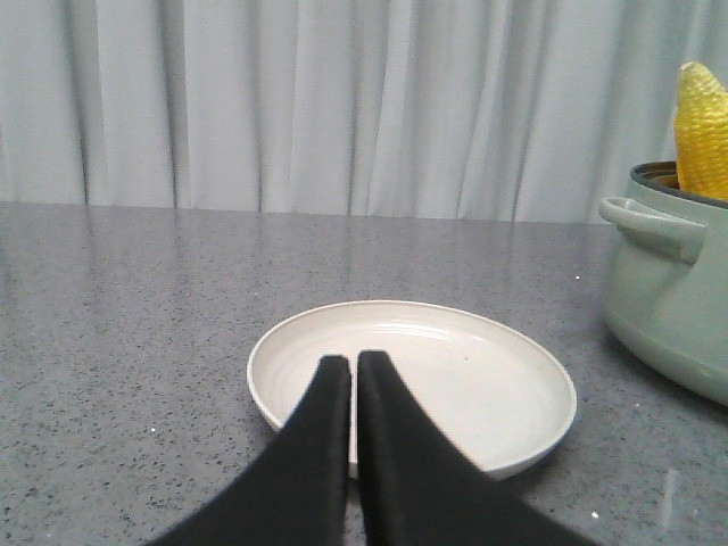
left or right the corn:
Right.
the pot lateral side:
Right.
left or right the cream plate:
Right.
